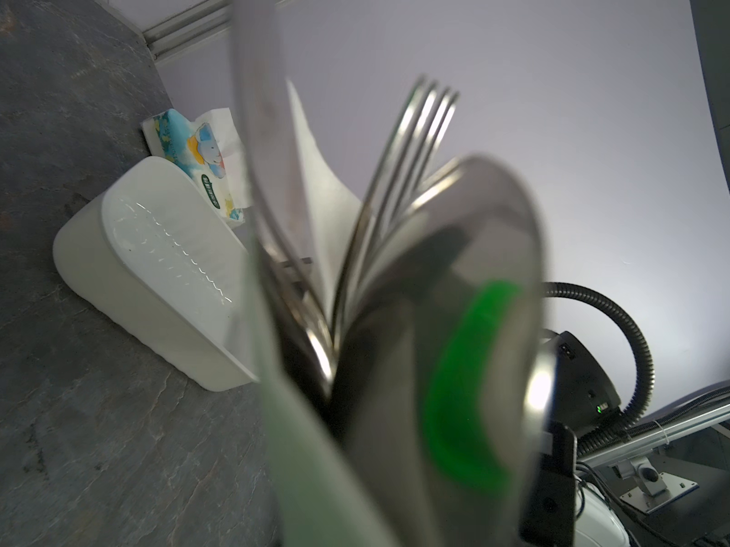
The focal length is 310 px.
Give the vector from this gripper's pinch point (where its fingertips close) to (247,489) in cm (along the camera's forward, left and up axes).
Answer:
(27.9, 14.1, -18.5)

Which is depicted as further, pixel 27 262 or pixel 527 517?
pixel 27 262

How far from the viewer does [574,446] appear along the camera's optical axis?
141 millimetres

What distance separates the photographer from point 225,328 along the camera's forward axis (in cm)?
43.9

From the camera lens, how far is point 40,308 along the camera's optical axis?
0.819ft

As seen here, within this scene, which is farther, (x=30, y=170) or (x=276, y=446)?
(x=30, y=170)

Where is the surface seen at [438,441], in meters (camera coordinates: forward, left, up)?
(0.098, -0.024, -0.050)

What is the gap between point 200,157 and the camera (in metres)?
0.426

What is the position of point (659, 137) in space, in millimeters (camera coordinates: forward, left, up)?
(552, -581, 250)

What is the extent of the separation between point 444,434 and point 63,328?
303 mm

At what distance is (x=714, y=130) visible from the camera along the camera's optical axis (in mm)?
544

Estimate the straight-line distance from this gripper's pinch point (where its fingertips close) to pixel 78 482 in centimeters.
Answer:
26.0

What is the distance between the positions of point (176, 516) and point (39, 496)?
107 millimetres

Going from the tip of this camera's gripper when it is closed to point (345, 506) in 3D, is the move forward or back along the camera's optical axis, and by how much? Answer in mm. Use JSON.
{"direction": "back", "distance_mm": 19}

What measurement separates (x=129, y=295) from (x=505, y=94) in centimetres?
64.2

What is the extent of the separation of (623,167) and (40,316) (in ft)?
2.773

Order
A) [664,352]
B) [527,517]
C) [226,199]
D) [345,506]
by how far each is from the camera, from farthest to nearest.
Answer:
[664,352]
[226,199]
[527,517]
[345,506]

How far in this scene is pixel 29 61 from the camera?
31.8 centimetres

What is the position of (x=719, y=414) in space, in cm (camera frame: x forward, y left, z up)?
(56.4, -71.8, -26.7)

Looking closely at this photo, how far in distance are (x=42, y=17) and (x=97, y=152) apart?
142mm

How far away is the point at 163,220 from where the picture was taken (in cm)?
38.8

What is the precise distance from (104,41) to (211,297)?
0.342m

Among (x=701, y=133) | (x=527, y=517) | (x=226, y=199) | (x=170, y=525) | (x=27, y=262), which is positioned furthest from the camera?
(x=701, y=133)

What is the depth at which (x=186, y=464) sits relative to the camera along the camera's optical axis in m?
0.313

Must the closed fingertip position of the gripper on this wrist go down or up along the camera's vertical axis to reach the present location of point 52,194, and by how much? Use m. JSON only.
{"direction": "up", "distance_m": 0.114}

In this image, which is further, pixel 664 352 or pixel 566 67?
pixel 664 352

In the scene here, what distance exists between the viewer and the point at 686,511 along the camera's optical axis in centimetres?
49.9
